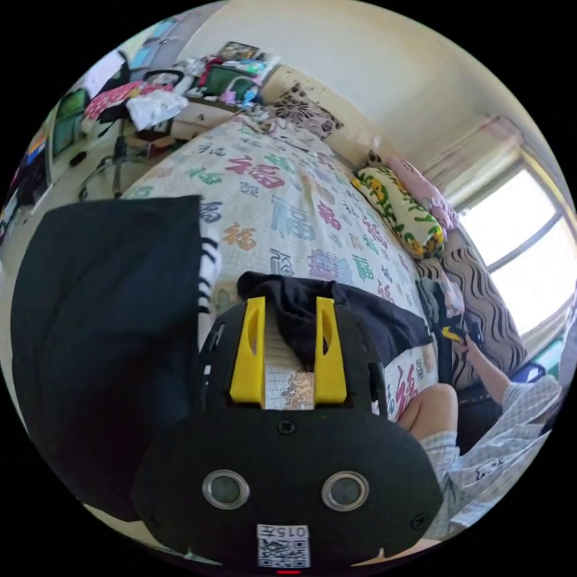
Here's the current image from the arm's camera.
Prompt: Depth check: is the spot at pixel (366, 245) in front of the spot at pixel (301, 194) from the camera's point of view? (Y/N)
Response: N

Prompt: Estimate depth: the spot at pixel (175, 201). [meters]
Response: Relative to the camera, the spot at pixel (175, 201) sits at a depth of 0.152 m.

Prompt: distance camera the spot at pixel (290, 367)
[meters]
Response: The spot at pixel (290, 367) lies at roughly 0.245 m from the camera.

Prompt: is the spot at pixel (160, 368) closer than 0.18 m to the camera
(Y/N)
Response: Y

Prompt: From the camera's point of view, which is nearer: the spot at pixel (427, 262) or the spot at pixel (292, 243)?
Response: In the depth comparison of the spot at pixel (427, 262) and the spot at pixel (292, 243), the closer one is the spot at pixel (292, 243).

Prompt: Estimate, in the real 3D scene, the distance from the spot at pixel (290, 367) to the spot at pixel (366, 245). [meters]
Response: Between the spot at pixel (290, 367) and the spot at pixel (366, 245), the distance is 0.536 m.

